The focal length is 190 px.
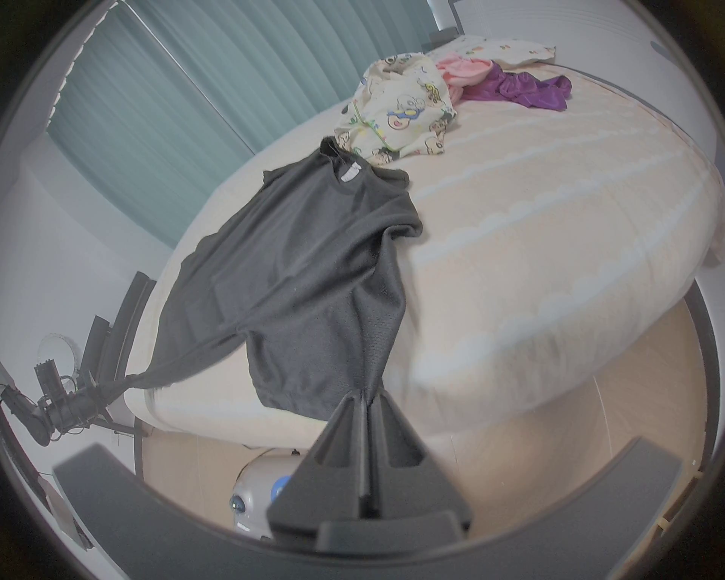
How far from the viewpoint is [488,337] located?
101 millimetres

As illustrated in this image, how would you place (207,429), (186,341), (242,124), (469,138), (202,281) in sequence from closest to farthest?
1. (207,429)
2. (469,138)
3. (186,341)
4. (202,281)
5. (242,124)

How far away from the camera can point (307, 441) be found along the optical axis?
13.6cm

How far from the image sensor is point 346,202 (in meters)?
0.219

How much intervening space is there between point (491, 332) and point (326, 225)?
18.6 centimetres

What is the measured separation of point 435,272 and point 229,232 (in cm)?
40.3

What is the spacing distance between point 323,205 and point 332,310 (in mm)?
155

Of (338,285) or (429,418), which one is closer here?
(429,418)

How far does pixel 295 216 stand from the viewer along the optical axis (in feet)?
0.793

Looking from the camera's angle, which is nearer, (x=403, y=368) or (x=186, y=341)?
(x=403, y=368)

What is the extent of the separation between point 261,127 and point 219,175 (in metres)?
0.588

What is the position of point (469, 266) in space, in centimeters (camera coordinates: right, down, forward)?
(7.4, -1.6, 12.4)

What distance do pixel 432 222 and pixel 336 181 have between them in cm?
16.5

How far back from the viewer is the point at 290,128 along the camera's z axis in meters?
1.196

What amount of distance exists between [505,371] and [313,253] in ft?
0.603

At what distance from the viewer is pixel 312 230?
21.5 centimetres

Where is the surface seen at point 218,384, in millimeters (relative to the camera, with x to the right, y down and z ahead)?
(-155, 102, 169)

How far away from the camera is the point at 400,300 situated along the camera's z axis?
0.116m

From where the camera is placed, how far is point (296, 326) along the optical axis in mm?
149

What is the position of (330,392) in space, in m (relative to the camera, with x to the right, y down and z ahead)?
(-0.020, 0.064, 0.114)

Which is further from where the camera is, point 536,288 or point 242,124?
point 242,124

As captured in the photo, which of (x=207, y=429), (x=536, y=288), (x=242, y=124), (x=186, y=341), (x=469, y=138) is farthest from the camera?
(x=242, y=124)

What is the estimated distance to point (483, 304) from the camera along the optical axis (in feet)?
0.357
